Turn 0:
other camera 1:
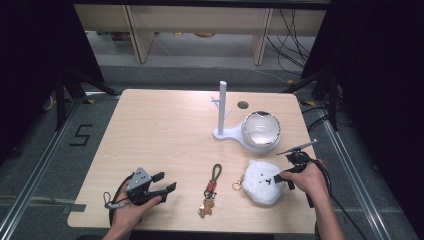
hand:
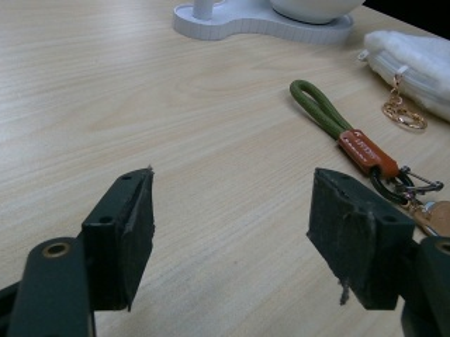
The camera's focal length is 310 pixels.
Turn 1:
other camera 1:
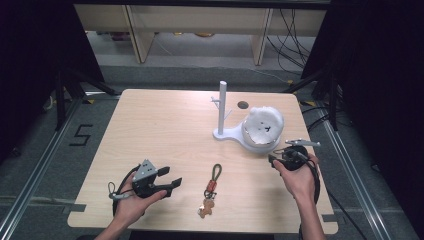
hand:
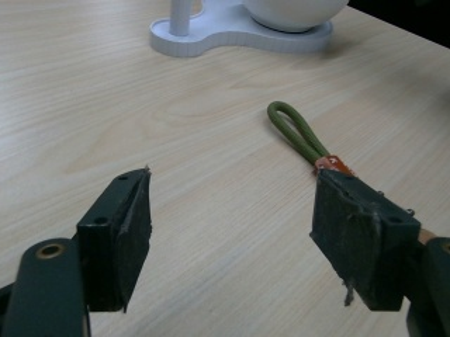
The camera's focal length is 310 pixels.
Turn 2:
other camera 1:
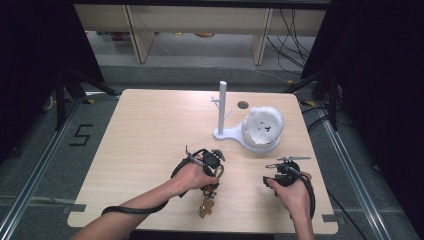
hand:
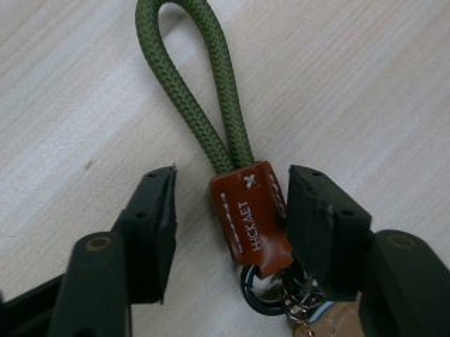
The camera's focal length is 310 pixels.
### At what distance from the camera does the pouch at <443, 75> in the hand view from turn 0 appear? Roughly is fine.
Approximately 256 millimetres.

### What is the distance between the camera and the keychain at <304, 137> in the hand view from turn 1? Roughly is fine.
Approximately 234 millimetres.

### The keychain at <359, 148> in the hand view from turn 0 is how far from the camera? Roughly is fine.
Approximately 199 millimetres.

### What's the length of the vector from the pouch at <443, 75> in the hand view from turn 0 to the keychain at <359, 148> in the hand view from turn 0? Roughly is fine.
Approximately 124 millimetres.

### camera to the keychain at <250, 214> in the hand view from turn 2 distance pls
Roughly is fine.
Approximately 103 millimetres.

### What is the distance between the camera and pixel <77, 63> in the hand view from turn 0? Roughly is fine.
Approximately 225 millimetres.

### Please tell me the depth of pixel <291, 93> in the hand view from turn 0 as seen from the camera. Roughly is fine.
Approximately 240 millimetres.

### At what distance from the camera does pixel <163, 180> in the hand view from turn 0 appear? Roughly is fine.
Approximately 161 millimetres.

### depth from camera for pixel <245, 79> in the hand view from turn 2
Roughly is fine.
Approximately 113 millimetres.

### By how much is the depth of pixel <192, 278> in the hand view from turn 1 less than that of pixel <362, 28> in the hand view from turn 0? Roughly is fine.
278 millimetres.

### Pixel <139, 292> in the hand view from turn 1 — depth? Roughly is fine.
Approximately 138 millimetres.

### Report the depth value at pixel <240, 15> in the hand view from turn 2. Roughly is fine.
Approximately 110 millimetres.

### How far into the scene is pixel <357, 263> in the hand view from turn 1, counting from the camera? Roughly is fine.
Approximately 77 millimetres.

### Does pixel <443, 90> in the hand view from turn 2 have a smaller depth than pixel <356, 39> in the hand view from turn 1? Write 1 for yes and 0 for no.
1

